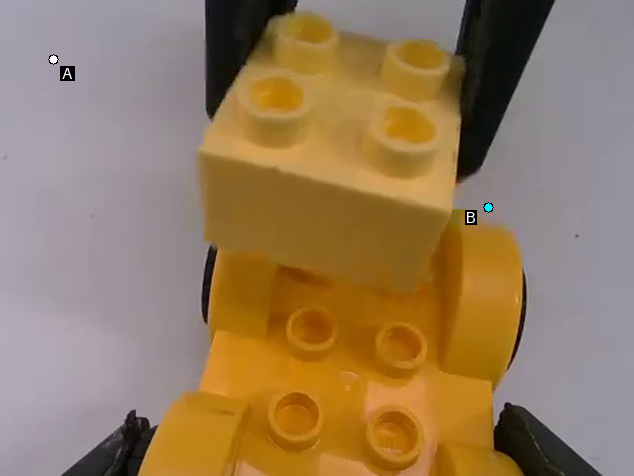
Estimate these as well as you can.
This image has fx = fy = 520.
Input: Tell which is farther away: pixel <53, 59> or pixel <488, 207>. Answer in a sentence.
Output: Out of pixel <53, 59> and pixel <488, 207>, the one further from the camera is pixel <53, 59>.
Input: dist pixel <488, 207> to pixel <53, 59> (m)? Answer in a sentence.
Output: The segment joining pixel <488, 207> and pixel <53, 59> has a length of 0.15 m.
